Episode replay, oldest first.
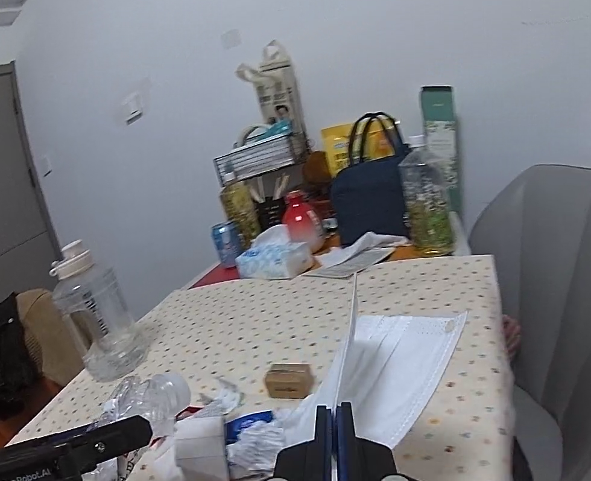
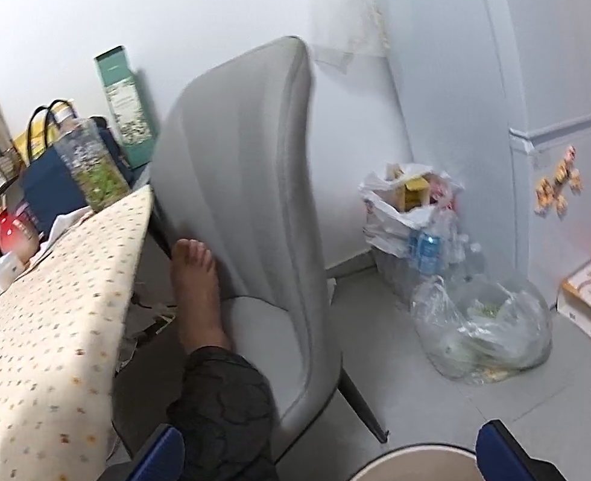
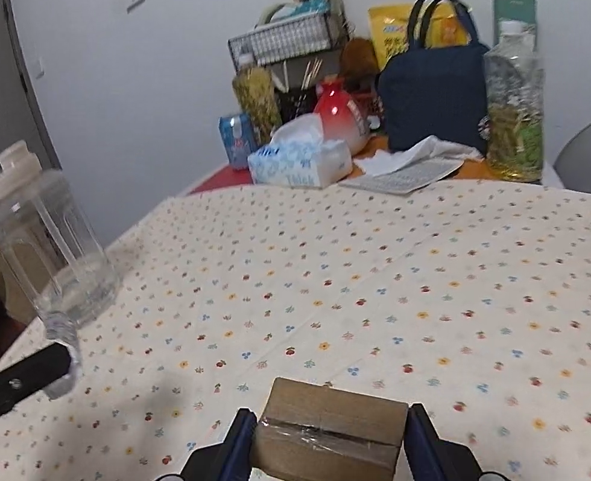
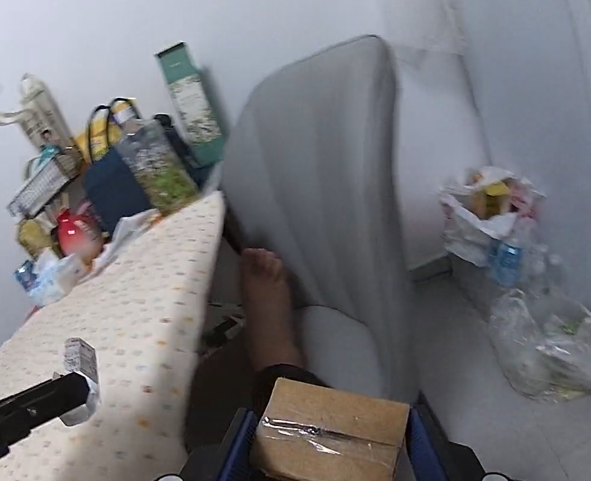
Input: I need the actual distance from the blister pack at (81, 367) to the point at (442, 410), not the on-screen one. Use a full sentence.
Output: The vector from the blister pack at (81, 367) to the point at (442, 410) has a length of 0.928m.
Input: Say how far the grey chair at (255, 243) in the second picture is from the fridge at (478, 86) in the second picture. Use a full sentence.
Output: The actual distance between the grey chair at (255, 243) in the second picture and the fridge at (478, 86) in the second picture is close to 0.606m.
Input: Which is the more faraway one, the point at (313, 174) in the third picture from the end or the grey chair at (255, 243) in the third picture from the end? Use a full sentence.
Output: Given the point at (313, 174) in the third picture from the end and the grey chair at (255, 243) in the third picture from the end, the farther one from the lens is the point at (313, 174) in the third picture from the end.
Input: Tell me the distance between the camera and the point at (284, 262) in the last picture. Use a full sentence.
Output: From where the picture was taken, the point at (284, 262) in the last picture is about 0.737m away.
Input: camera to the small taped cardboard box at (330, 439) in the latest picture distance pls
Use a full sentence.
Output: The distance between the lens and the small taped cardboard box at (330, 439) in the latest picture is 0.100m.
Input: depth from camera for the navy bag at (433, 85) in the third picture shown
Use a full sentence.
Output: From the lens, the navy bag at (433, 85) in the third picture shown is about 0.519m away.
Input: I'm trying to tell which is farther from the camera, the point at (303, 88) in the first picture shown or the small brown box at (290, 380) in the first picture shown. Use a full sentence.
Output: Between the small brown box at (290, 380) in the first picture shown and the point at (303, 88) in the first picture shown, the one that lies farther from the camera is the point at (303, 88) in the first picture shown.
